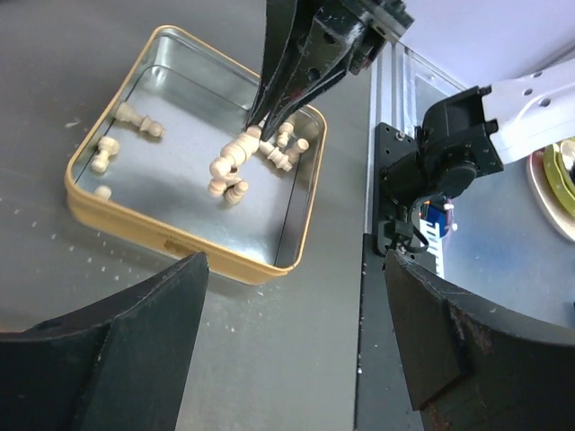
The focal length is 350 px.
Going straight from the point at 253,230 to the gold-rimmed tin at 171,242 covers 9 cm.
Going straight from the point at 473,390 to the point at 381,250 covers 34 cm.
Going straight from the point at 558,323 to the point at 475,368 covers 62 cm.
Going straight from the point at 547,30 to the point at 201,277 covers 71 cm.
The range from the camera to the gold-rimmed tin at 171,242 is 27 cm.
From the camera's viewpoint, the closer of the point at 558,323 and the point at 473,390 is the point at 473,390.
